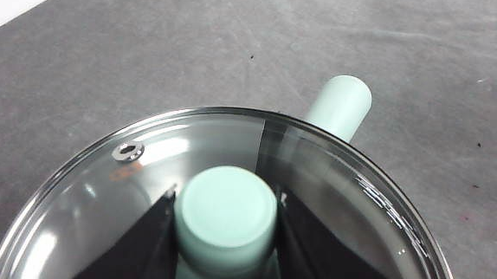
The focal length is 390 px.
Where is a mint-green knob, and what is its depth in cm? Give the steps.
Pixel: (224, 210)
Edge pixels: (225, 166), (225, 275)
Size in the image = 275 - 166 = 109 px
Actual size ~ 3.0 cm
Depth = focal length * actual size / size in the image = 390 * 3.0 / 109 = 10.7 cm
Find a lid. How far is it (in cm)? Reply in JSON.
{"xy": [90, 203], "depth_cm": 16.7}
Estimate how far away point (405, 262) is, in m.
0.155
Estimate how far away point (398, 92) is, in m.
0.421
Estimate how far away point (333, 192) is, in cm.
17.8
